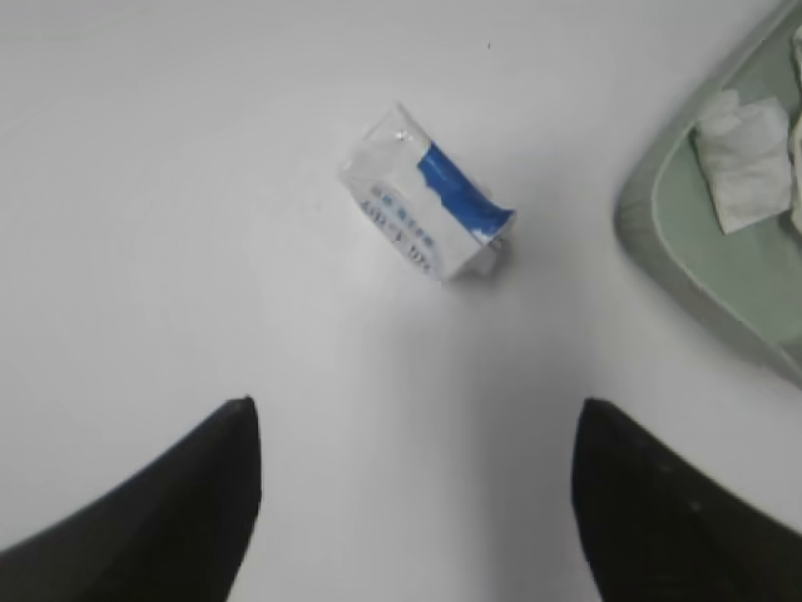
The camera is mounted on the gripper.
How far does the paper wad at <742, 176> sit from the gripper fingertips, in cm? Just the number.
26.4
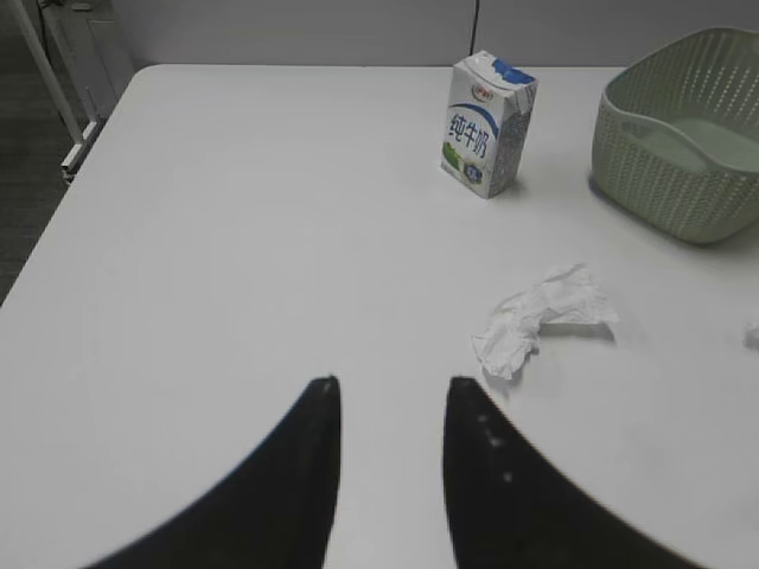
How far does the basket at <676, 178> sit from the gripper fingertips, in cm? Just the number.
41.4
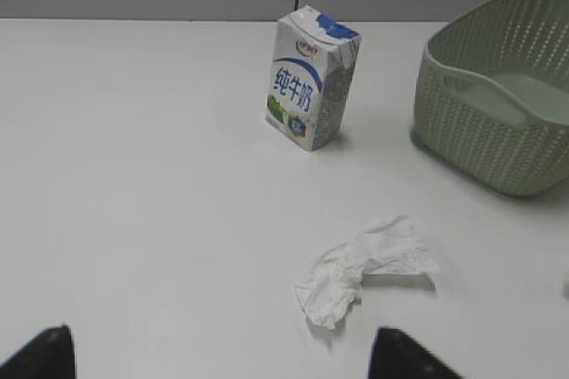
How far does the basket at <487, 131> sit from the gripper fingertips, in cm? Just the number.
41.6
